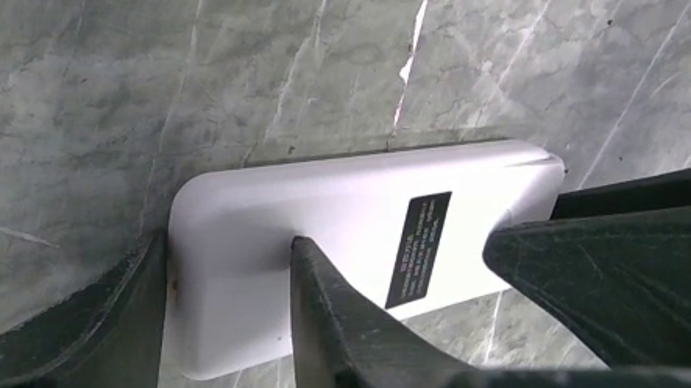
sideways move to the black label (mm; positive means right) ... +53
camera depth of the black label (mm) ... 171
